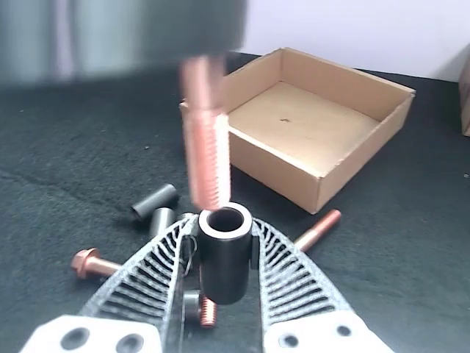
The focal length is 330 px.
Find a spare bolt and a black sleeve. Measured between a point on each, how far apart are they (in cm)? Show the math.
Spare bolt: at (90, 261), depth ≈ 22.3 cm
Black sleeve: at (223, 258), depth ≈ 12.5 cm
Gap in the image plane ≈ 9.9 cm
Depth gap = 22.3 - 12.5 = 9.8 cm
Total distance = sqrt(gap in the image plane^2 + depth gap^2) = sqrt(9.9^2 + 9.8^2) = 13.9 cm
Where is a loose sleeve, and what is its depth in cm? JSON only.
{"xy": [153, 199], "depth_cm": 25.6}
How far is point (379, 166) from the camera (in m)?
0.297
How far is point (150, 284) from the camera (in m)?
0.096
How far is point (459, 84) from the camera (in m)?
0.394
